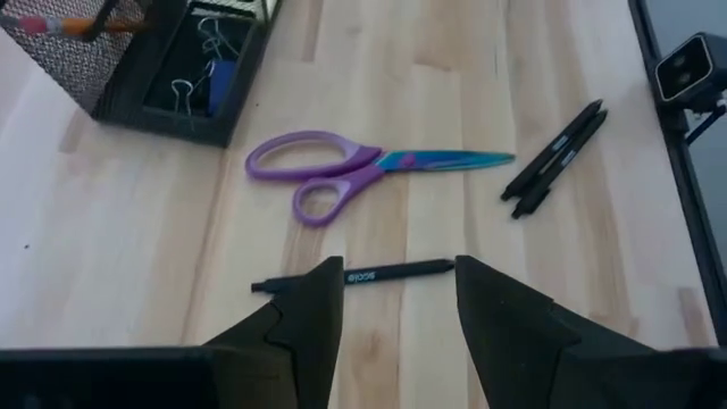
Q1. What forward distance along the tool axis separates the fingertips from the black pen seen at (375, 273)?
A1. about 5.8 in

